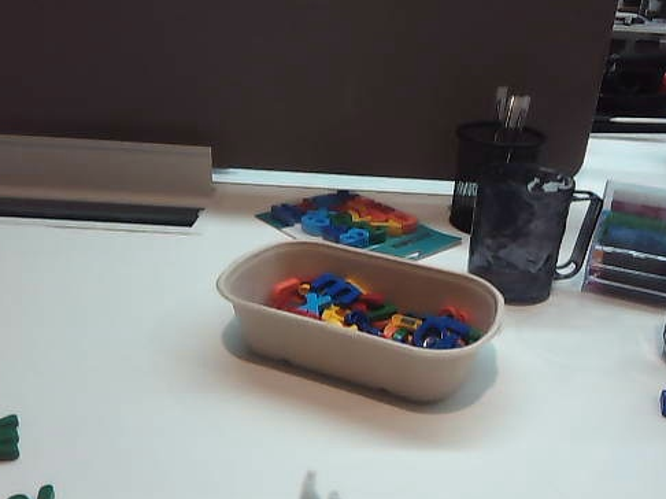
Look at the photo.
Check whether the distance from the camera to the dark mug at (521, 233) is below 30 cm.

no

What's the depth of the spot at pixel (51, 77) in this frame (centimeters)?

Close to 69.3 cm.

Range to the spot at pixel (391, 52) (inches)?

It's roughly 26.1 in from the lens.

